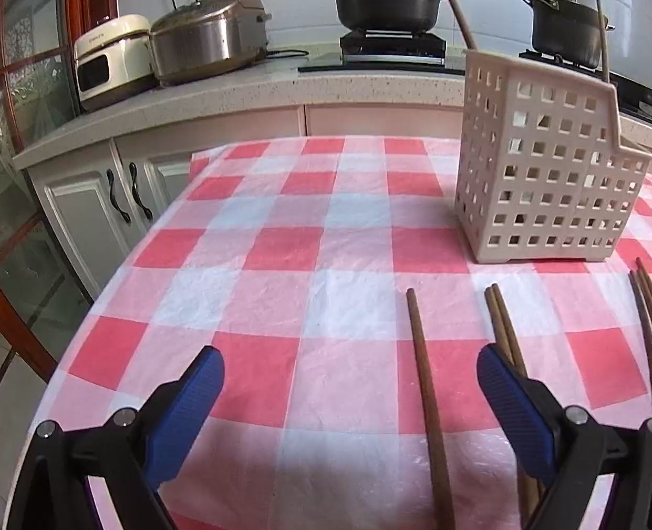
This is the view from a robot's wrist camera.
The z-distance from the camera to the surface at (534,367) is 0.154 m.
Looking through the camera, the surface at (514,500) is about 0.101 m away.
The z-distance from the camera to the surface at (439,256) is 0.237 m.
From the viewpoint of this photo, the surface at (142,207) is 0.591 m away.
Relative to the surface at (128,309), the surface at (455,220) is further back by 0.054 m.
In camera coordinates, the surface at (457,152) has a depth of 0.400 m.
